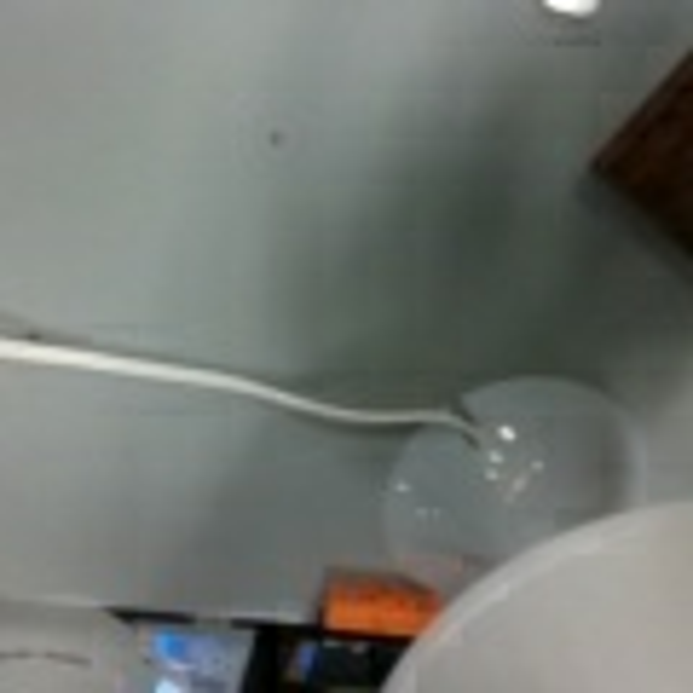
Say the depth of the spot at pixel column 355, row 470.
16.1 in

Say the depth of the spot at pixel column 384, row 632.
17.0 in

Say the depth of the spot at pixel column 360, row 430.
15.7 in

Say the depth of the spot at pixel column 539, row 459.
16.3 in

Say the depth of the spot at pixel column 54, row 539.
15.3 in

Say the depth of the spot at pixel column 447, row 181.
14.1 in

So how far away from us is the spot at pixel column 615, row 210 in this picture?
14.9 in

